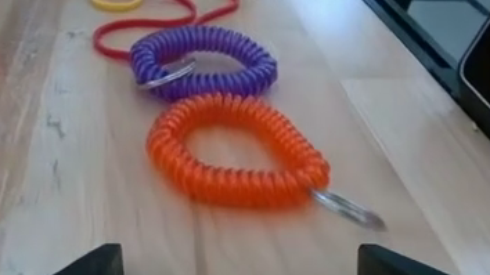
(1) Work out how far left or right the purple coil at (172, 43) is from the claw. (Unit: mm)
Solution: left: 20 mm
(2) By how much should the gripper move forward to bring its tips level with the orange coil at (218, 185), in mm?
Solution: 23 mm
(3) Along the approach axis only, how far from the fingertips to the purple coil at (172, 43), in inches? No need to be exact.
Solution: 3 in
